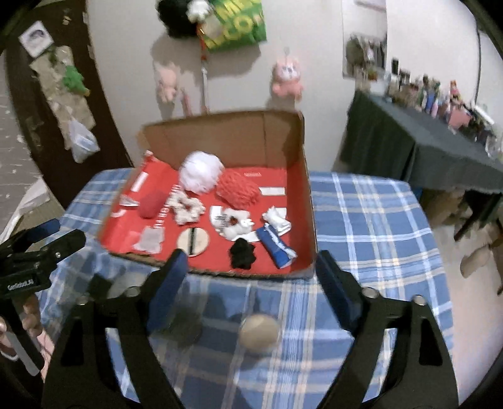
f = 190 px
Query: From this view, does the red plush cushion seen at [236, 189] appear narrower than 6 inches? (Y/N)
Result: Y.
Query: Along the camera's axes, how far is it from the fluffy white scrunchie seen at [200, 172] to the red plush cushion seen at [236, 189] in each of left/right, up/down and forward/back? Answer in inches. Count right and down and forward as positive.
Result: +2.8, +1.4, -1.2
